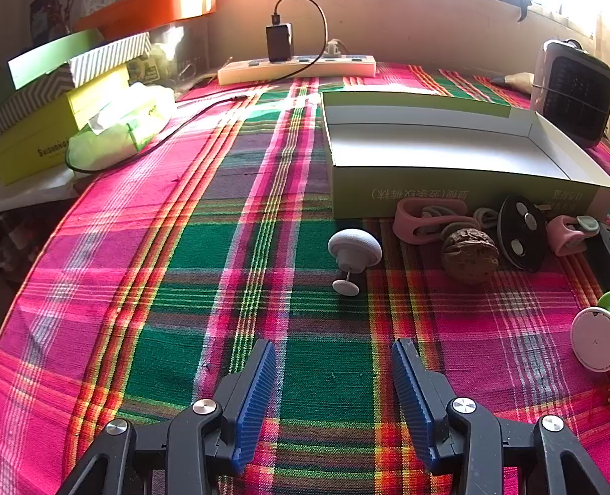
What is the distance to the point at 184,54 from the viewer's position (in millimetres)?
486

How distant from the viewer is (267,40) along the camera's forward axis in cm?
41.1

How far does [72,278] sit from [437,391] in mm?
221

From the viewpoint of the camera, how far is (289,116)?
30.5 cm

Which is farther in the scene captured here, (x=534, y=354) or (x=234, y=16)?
(x=234, y=16)

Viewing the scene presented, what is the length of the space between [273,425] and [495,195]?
17.6 centimetres

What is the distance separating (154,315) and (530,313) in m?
0.193

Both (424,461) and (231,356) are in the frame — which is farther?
(231,356)

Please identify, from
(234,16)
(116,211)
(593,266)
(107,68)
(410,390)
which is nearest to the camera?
(410,390)

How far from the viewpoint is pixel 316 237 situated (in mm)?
173

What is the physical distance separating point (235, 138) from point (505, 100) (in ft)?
1.381

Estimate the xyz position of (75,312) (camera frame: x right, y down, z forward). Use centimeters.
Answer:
(-14.2, 3.6, 14.7)

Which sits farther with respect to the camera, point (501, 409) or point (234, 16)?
point (234, 16)

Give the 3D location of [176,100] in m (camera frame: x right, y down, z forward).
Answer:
(-0.209, -0.237, 0.427)

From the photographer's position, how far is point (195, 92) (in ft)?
1.452

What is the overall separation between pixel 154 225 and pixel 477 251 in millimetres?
196

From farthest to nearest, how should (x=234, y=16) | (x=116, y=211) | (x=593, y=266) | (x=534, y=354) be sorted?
1. (x=234, y=16)
2. (x=116, y=211)
3. (x=593, y=266)
4. (x=534, y=354)

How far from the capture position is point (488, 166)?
219mm

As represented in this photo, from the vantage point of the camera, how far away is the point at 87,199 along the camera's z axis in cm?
23.5

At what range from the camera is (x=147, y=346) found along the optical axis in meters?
0.130

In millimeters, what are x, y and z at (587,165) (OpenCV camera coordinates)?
(248, -81, 182)

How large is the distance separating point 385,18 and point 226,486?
0.722 m

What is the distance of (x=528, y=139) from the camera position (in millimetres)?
262
